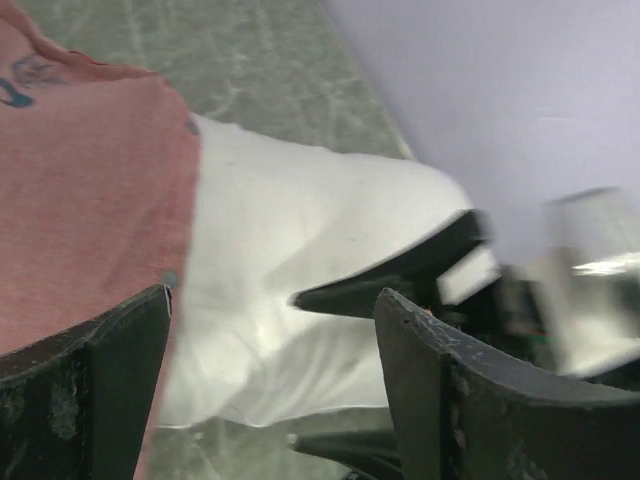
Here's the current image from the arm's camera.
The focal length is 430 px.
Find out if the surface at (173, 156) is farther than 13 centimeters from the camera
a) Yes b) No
a)
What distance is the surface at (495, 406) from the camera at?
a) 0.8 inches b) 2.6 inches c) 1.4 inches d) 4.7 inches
b)
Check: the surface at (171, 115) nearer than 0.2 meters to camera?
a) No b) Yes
a)
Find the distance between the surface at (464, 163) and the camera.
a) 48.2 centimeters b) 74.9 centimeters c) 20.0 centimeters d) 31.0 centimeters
b)
